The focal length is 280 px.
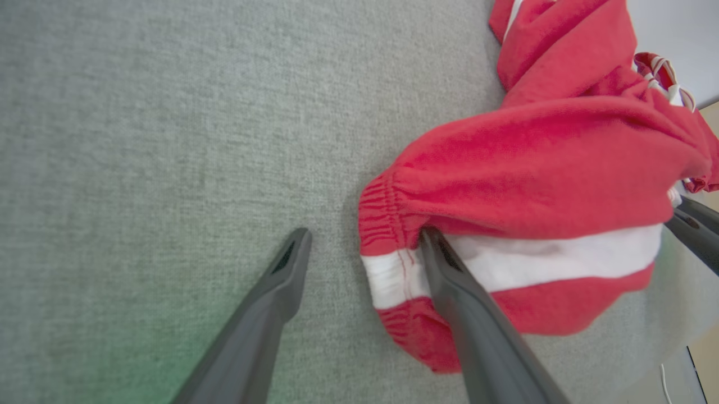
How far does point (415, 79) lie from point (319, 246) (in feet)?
0.30

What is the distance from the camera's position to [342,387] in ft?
0.29

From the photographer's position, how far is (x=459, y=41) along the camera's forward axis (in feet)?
0.52

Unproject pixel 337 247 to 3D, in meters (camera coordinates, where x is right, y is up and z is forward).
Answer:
(-0.007, -0.019, 0.095)

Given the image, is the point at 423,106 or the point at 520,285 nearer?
the point at 520,285

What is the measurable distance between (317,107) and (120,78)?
0.197 ft

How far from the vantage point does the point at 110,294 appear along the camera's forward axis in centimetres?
6.8

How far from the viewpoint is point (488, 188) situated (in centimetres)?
8.7

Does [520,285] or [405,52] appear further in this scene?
[405,52]

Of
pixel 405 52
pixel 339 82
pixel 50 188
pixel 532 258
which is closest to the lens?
pixel 50 188

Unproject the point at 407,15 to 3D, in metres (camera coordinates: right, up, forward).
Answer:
(0.027, 0.094, 0.144)

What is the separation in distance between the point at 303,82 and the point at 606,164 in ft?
0.36

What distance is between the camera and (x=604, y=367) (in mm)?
159

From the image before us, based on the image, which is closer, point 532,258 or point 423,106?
point 532,258

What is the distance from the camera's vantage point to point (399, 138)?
118 millimetres

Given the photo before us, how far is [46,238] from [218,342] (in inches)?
2.06

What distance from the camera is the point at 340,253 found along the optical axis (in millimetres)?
95

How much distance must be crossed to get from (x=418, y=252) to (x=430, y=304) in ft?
0.05

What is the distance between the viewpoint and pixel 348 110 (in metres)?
0.11

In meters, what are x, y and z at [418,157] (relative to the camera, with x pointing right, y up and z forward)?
(0.021, 0.012, 0.092)

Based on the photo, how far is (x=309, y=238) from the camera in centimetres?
9.0

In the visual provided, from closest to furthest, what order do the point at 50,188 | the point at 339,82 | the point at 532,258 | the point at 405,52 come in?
the point at 50,188 → the point at 532,258 → the point at 339,82 → the point at 405,52

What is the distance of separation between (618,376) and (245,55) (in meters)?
0.28
